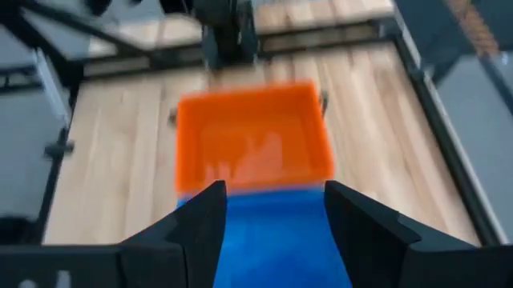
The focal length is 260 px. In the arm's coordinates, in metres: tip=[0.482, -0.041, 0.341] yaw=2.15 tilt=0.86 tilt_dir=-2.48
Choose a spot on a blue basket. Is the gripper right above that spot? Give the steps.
Blue basket: at (264, 241)
Spot straight below the gripper: (281, 247)
Error right in the image: about -0.017 m
Error up in the image: about 0.007 m
Image right, in the arm's axes = (cos(yaw), sin(yaw)) = (cos(2.15), sin(2.15)) = (-0.547, 0.837)
Image up, in the arm's axes = (-sin(yaw), cos(yaw)) = (-0.837, -0.547)
Move = error right * image right + error up * image up = -0.017 * (-0.547, 0.837) + 0.007 * (-0.837, -0.547) = (0.003, -0.018) m
Goal = tip + move = (0.482, -0.041) + (0.003, -0.018) = (0.485, -0.059) m
Length of the move = sqrt(0.003^2 + (-0.018)^2) = 0.018 m
Lined up (within 0.02 m)? 0.018 < 0.02, so yes
